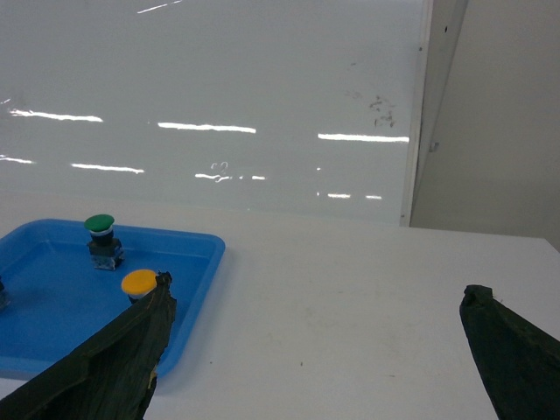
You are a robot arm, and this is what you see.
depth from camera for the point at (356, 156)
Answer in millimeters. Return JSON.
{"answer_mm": 670}
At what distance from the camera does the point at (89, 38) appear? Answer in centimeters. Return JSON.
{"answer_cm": 66.4}
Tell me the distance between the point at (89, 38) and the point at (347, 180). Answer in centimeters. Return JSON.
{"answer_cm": 57.1}
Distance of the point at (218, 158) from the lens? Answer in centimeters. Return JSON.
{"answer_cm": 68.3}
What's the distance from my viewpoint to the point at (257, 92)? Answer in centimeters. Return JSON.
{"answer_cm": 66.1}
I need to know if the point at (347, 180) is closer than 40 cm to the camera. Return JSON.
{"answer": false}
